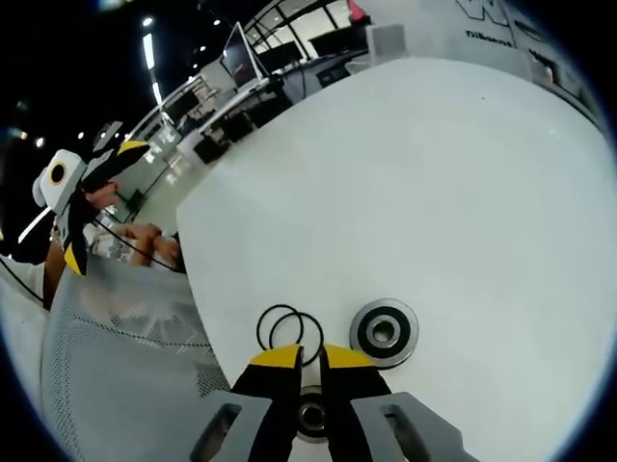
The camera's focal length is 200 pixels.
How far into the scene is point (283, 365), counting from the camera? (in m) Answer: 0.080 m.
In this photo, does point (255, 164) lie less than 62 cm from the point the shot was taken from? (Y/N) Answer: Y.
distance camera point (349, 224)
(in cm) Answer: 18.2 cm.
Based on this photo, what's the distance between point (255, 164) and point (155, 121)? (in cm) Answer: 515.0 cm.
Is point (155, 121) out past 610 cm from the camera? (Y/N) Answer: N.
